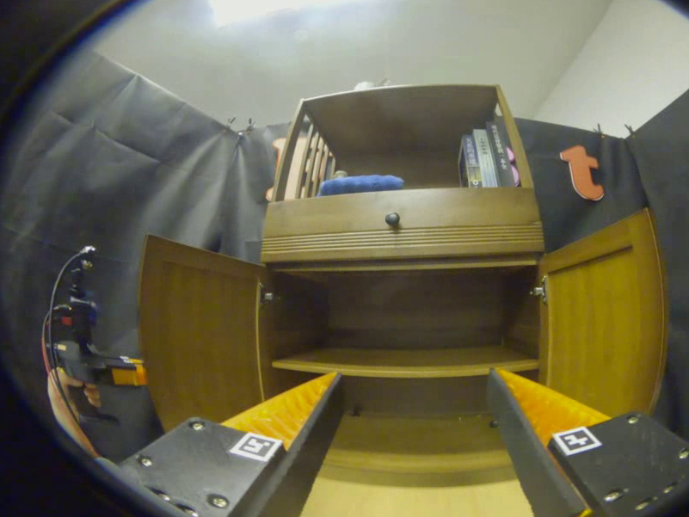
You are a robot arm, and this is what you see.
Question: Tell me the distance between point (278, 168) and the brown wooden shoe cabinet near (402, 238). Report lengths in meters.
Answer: 0.367

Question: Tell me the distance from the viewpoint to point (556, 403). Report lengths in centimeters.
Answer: 7.8

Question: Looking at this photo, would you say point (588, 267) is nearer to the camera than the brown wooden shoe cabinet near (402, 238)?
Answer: Yep.

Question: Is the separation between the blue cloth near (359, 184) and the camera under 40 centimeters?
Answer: Nope.

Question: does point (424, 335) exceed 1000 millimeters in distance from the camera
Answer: Nope.

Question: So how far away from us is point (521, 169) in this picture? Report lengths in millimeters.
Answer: 461

